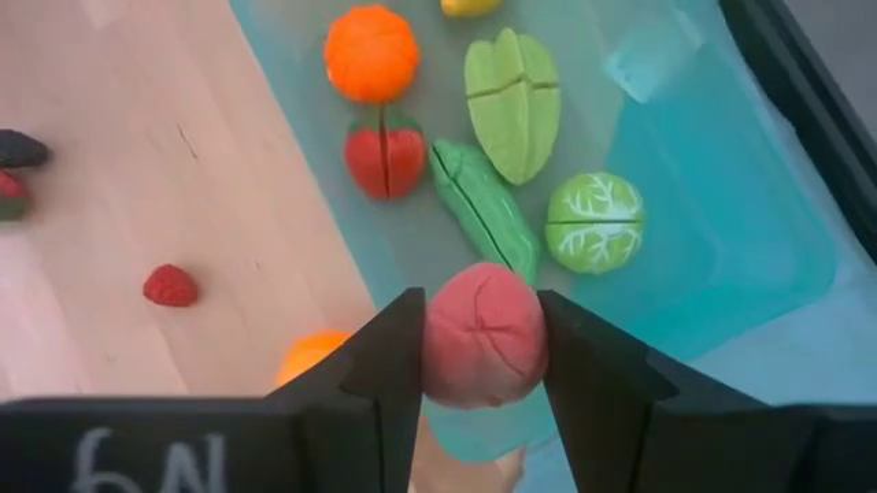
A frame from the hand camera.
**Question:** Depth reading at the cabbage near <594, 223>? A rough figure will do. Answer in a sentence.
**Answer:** It's roughly 21 centimeters from the lens.

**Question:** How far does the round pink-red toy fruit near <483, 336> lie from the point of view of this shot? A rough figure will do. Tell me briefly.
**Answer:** Around 9 centimeters.

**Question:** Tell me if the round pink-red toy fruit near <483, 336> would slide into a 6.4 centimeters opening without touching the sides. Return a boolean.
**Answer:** true

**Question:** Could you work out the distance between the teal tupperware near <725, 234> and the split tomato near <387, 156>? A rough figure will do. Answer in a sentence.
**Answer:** It's about 20 centimeters.

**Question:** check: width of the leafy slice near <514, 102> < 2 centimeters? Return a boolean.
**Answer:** false

